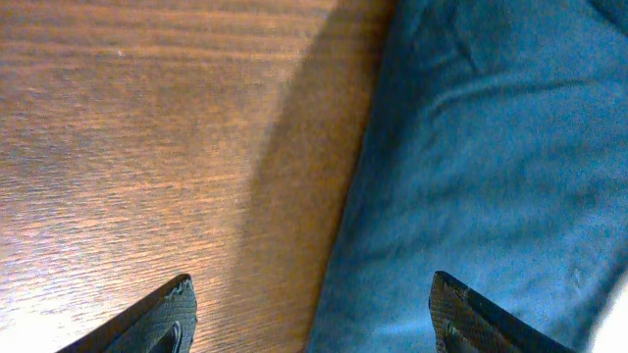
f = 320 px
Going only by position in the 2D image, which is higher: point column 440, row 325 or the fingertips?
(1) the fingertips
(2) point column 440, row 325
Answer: 1
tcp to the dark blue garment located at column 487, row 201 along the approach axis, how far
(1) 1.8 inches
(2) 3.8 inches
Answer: 2
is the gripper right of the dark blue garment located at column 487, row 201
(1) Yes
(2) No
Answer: 2
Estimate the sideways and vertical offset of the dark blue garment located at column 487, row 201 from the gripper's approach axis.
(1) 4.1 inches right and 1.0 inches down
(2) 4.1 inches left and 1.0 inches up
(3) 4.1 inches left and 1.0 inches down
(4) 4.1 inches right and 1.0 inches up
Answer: 1
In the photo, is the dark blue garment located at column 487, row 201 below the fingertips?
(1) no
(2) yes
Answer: 1
